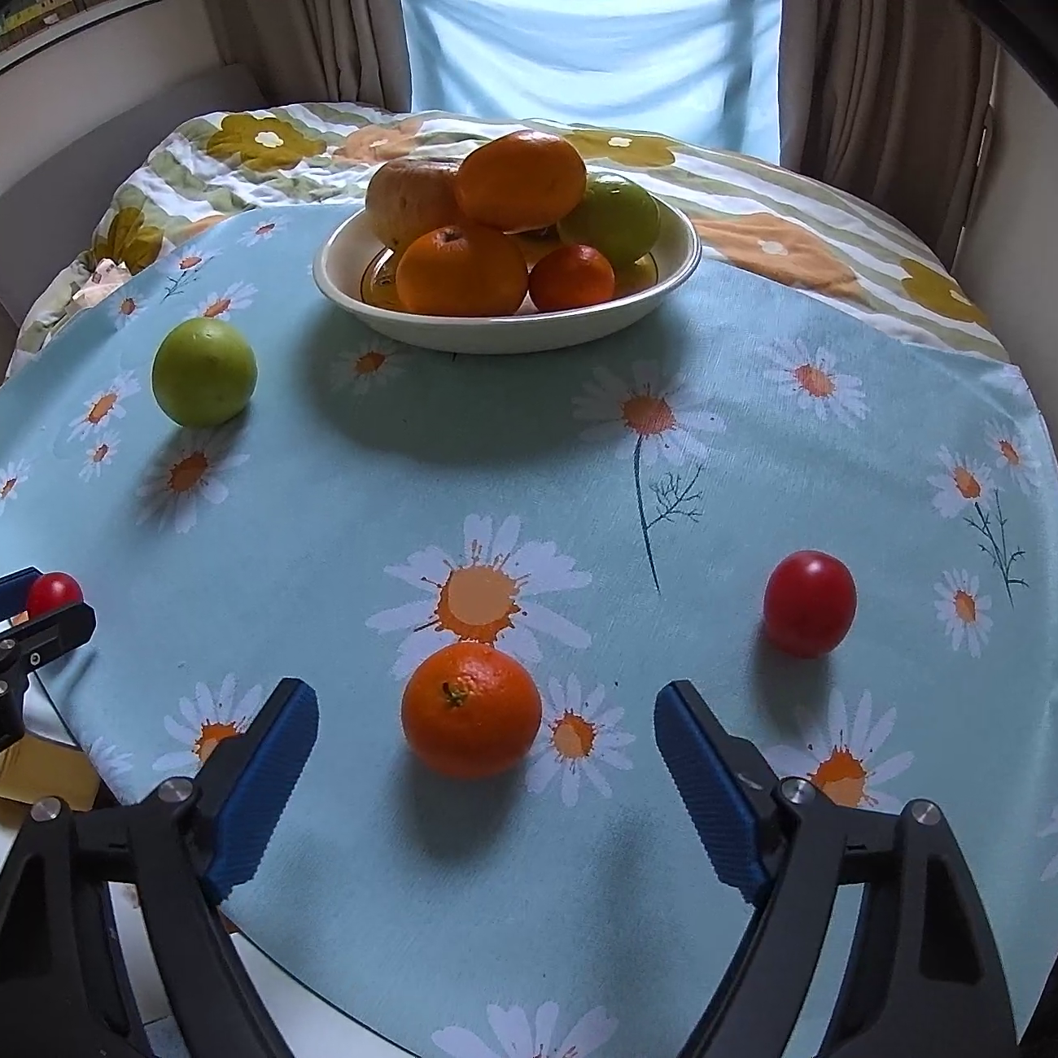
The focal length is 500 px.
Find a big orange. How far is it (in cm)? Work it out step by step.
Position in the image: (469, 714)
Edges: (408, 681), (531, 742)
Span in pixels = sqrt((531 - 408)^2 + (742 - 681)^2) = 137 px
Actual span: about 3.4 cm
Depth = focal length * actual span / span in pixels = 500 * 3.4 / 137 = 12.4 cm
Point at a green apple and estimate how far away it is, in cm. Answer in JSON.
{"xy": [203, 373], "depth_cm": 18.1}
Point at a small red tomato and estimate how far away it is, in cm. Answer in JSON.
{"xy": [808, 608], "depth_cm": 12.1}
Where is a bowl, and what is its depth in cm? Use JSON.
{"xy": [351, 247], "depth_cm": 23.9}
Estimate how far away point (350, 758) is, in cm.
13.8
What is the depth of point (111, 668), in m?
0.16
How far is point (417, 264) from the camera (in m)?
0.18
